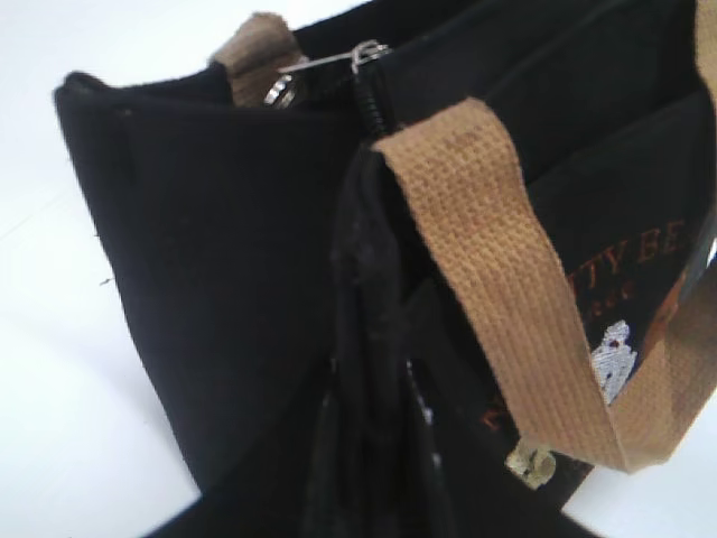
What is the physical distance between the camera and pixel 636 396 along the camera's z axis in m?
0.175

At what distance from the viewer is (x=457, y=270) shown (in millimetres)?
101
